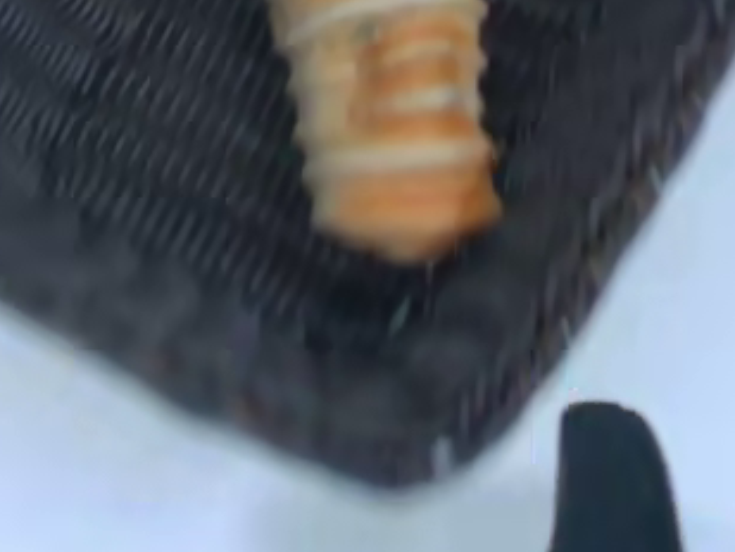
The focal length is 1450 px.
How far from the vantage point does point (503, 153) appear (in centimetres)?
46.5

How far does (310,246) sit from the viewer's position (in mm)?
466

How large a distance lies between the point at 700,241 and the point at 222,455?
0.555 feet

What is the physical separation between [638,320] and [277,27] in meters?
0.150

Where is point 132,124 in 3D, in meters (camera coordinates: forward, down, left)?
(0.467, -0.049, 0.076)

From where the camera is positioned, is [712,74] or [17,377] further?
[17,377]

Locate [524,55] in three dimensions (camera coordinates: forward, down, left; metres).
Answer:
(0.475, -0.073, -0.052)

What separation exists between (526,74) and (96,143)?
141 mm

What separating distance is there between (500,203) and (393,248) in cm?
3.6

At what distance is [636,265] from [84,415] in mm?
182

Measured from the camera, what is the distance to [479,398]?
0.352m

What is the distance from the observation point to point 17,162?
1.443 ft

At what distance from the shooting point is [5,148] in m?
0.434

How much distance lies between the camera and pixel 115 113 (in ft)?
1.534

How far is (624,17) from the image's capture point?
17.16 inches

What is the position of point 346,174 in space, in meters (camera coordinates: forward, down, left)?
(0.431, -0.030, 0.006)

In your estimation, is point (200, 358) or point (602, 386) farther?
point (602, 386)

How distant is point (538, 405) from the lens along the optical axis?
0.467 meters

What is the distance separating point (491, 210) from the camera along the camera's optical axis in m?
0.436

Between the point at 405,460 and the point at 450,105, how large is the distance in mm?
123
